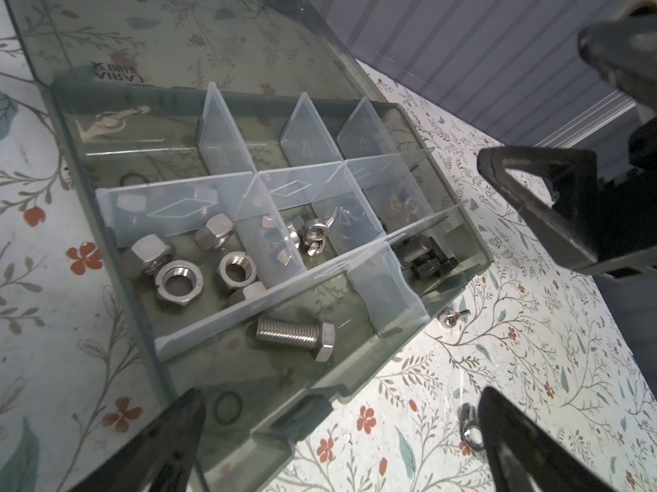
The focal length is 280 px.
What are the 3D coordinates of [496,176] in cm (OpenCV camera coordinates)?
(8.9, -3.5, 14.2)

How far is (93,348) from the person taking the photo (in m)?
0.142

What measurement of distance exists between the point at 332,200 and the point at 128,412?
0.172 meters

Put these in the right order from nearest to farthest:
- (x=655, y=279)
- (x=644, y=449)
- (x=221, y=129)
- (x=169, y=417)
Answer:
(x=169, y=417) < (x=221, y=129) < (x=644, y=449) < (x=655, y=279)

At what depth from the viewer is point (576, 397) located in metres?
0.347

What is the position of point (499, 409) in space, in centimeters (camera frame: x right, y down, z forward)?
(5.2, 4.6, 8.2)

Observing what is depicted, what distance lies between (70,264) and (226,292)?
0.078 metres

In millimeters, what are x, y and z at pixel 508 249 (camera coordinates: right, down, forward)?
(278, 5, 415)

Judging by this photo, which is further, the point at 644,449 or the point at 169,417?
the point at 644,449

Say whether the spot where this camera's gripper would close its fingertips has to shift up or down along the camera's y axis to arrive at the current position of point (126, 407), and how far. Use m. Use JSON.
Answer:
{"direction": "down", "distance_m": 0.023}

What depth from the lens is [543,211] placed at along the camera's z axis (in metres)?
0.138

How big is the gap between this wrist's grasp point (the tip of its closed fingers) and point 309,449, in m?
0.102

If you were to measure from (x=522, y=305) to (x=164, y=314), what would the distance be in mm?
422

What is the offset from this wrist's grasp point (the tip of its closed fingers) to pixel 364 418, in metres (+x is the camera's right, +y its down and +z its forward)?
(0.022, 0.065, 0.101)

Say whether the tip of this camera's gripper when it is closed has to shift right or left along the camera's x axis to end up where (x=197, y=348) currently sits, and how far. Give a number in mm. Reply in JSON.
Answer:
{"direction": "left", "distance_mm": 79}

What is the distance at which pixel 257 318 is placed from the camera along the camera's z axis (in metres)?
0.185

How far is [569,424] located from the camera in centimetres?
31.5

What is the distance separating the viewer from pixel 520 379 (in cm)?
30.3

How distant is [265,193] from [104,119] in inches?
3.96

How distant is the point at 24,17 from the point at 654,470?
2.680ft

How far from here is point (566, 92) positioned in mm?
560

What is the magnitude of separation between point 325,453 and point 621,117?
870 millimetres

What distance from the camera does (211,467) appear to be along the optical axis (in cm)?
14.4

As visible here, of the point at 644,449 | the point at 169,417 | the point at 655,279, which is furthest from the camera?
the point at 655,279

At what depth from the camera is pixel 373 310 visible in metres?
0.222

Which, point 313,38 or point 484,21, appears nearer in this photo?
point 313,38

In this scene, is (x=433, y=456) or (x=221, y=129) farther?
(x=433, y=456)
